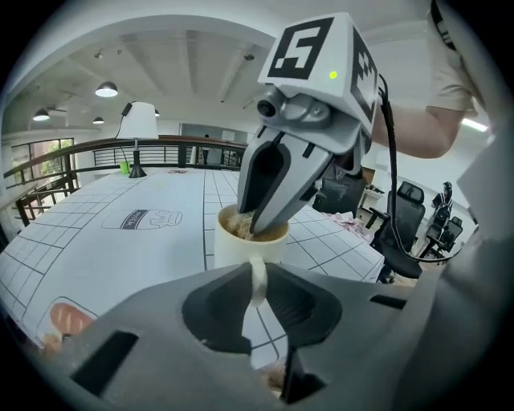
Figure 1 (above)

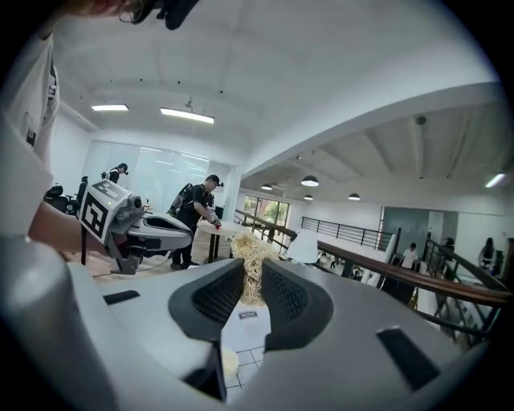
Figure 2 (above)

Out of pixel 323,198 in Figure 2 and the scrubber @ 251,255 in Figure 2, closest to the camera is the scrubber @ 251,255 in Figure 2.
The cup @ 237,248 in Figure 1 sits 0.112 m from the camera.
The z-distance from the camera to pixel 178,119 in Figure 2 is 2.694 m.
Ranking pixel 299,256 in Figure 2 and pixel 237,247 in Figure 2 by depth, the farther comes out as pixel 299,256 in Figure 2.
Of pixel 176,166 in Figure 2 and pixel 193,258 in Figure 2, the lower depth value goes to pixel 193,258 in Figure 2.
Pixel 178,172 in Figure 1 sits 0.636 m from the camera.
